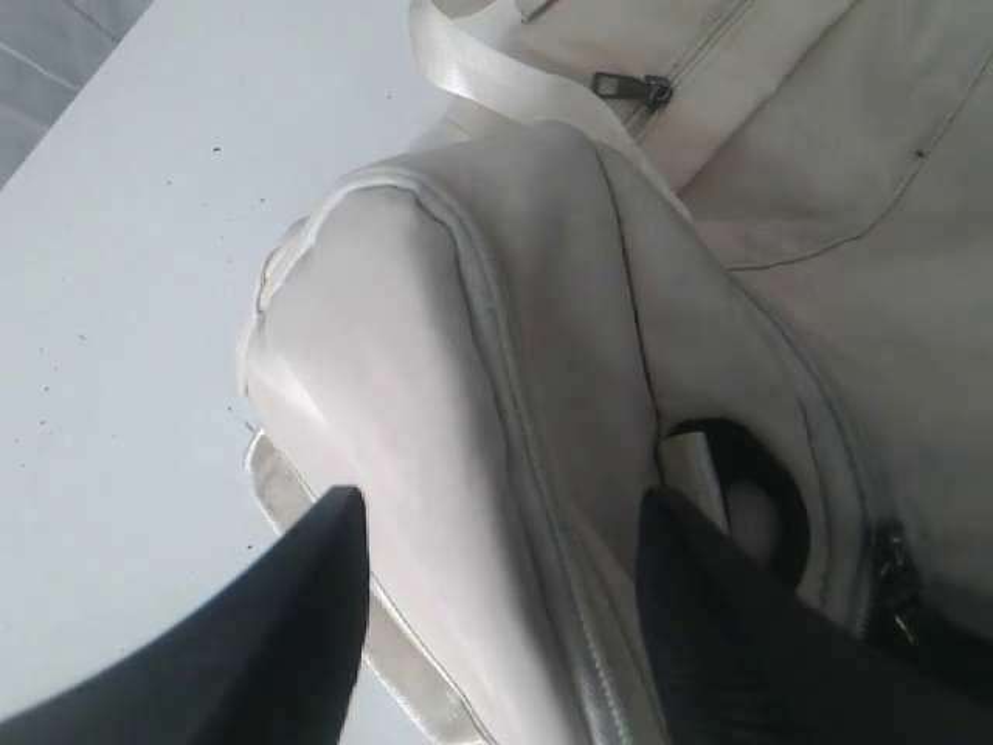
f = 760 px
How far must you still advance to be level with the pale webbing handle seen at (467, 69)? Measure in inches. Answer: About 8.9 in.
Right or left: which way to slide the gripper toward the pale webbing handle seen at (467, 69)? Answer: Left, judging by the image.
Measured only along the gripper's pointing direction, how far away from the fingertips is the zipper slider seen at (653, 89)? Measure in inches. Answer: It's 9.1 in.
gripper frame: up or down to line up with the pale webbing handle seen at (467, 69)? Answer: It's up.
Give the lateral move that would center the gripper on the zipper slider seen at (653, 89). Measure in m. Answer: It's 0.064 m to the right.
